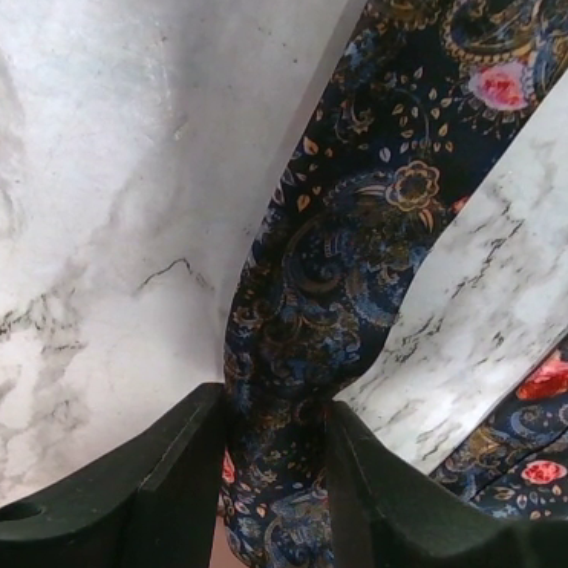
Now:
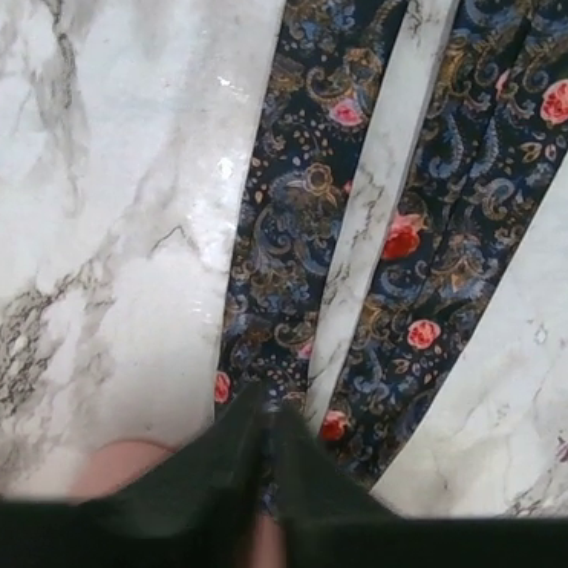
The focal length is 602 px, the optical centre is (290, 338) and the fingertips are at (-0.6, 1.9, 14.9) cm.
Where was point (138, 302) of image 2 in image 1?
[120, 347]
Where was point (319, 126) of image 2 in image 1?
[442, 101]
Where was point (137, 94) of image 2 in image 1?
[106, 51]
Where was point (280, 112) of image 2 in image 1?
[379, 67]
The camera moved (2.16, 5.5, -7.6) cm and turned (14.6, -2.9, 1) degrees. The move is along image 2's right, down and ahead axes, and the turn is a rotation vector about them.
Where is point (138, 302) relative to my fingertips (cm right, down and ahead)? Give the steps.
In image 1: (120, 347)
Lens distortion: small
Corrected for the turn = (120, 347) rotated by (-14.6, 2.9, -1) degrees = (148, 506)
Shift in y = 506 - 302 = 204 px
Pixels from centre = 506 - 338 = 168 px
Depth = (focal length * move down - pixels from centre * move ahead) / shift = (602 * 5.5 - 168 * (-7.6)) / 204 = (3311 - (-1276.8)) / 204 = 4587.8 / 204 = 22.5 cm
Right of the camera = (x - centre x) * depth / focal length = (138 - 290) * 22.5 / 602 = -5.7 cm
Down from the camera = (y - centre y) * depth / focal length = (302 - 338) * 22.5 / 602 = -1.3 cm
From the fingertips = (right, down, depth) - fingertips = (-5.7, -1.3, 22.5) - (-0.6, 1.9, 14.9) = (-5.1, -3.2, 7.6) cm
Would the fingertips close on that exact spot? no
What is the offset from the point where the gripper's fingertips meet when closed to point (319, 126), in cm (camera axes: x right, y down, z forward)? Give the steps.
In image 1: (442, 101)
Lens distortion: small
Corrected for the turn = (442, 101) rotated by (-14.6, 2.9, -1) degrees = (461, 261)
Shift in x = 461 - 319 = 142 px
Pixels from centre = 461 - 290 = 171 px
Depth = (focal length * move right - pixels from centre * move ahead) / shift = (602 * 2.16 - 171 * (-7.6)) / 142 = (1300.32 - (-1299.6)) / 142 = 2599.92 / 142 = 18.3 cm
Right of the camera = (x - centre x) * depth / focal length = (319 - 290) * 18.3 / 602 = 0.9 cm
Down from the camera = (y - centre y) * depth / focal length = (126 - 338) * 18.3 / 602 = -6.4 cm
From the fingertips = (right, down, depth) - fingertips = (0.9, -6.4, 18.3) - (-0.6, 1.9, 14.9) = (1.5, -8.3, 3.4) cm
Would the fingertips close on that exact spot? no
